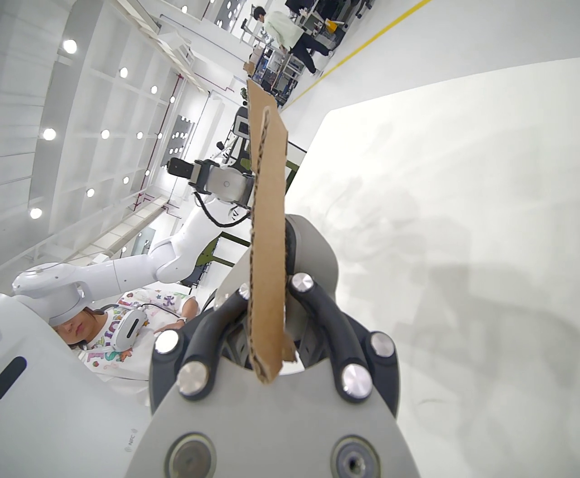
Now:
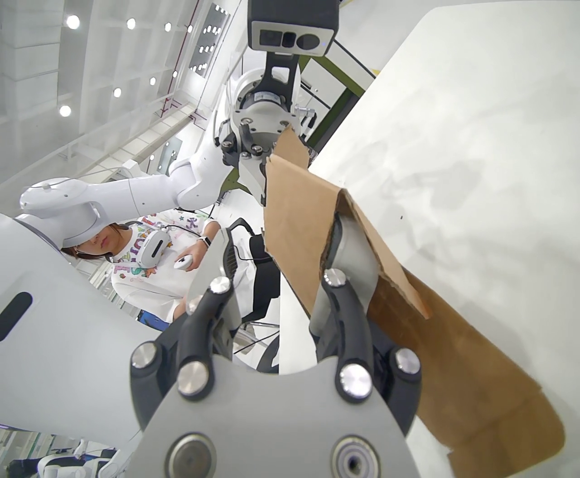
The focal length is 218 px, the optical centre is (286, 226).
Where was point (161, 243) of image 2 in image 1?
[136, 322]
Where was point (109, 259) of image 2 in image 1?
[83, 347]
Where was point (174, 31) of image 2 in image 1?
[146, 138]
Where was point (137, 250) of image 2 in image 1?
[111, 334]
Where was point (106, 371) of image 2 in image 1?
[91, 437]
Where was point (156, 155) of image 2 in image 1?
[128, 246]
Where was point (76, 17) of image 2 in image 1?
[52, 130]
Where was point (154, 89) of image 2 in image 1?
[127, 187]
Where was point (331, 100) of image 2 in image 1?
[284, 178]
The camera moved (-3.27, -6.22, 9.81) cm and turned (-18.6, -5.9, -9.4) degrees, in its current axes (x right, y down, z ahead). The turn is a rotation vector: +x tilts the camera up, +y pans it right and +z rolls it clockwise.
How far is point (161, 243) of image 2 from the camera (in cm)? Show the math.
Match in image 1: (136, 322)
Lens distortion: too large to triangulate
Depth by eye: about 83.6 cm
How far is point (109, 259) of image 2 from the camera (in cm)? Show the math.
Match in image 1: (83, 347)
Lens distortion: too large to triangulate
Depth by eye: about 76.7 cm
